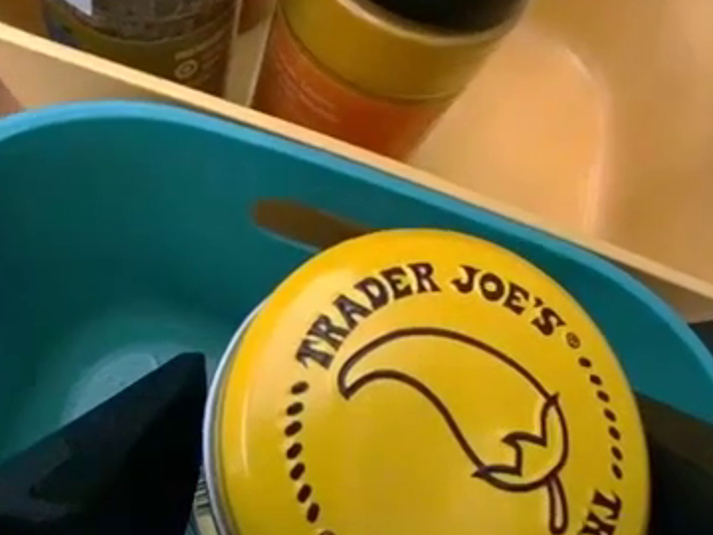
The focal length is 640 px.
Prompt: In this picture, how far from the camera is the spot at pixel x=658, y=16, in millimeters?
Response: 222 mm.

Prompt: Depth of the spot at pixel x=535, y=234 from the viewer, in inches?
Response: 4.4 in.

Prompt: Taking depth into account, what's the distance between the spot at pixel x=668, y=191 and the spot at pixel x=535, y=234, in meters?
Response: 0.114 m.

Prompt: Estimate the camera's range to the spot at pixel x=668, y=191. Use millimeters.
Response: 205 mm.

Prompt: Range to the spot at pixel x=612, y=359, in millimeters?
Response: 75 mm.

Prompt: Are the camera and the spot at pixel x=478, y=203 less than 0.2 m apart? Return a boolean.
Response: True

